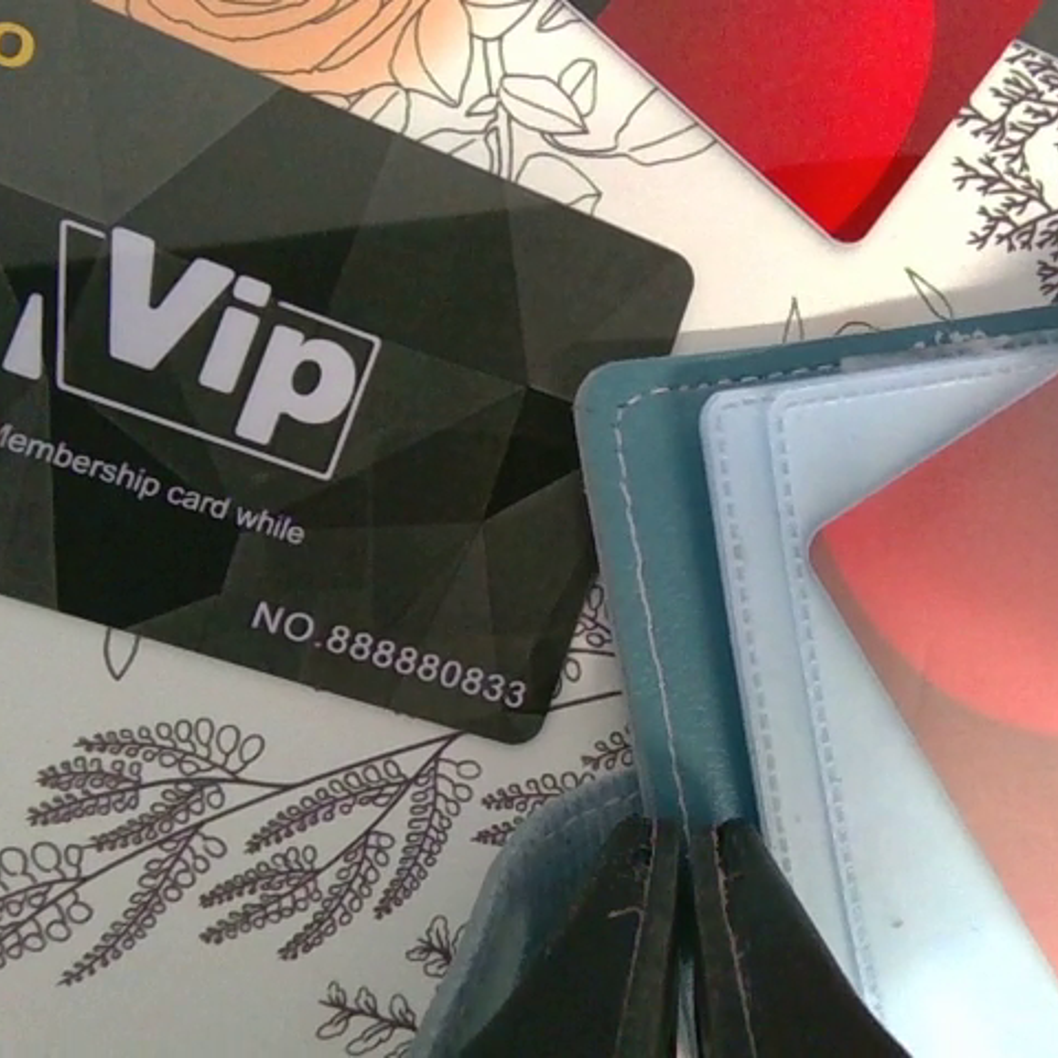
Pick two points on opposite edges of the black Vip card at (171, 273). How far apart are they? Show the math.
Actual size: about 5.3 cm
Edges: (58, 608), (241, 70)
Size in the image = sqrt((241 - 58)^2 + (608 - 70)^2) = 568 px
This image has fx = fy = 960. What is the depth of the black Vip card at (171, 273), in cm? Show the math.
Distance from the camera = focal length * actual size / size in the image = 960 * 5.3 / 568 = 9.0 cm
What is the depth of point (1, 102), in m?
0.085
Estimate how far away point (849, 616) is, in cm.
9.6
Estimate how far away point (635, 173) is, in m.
0.100
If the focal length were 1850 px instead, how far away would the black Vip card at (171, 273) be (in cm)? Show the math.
Distance from the camera = focal length * actual size / size in the image = 1850 * 5.3 / 568 = 17.3 cm
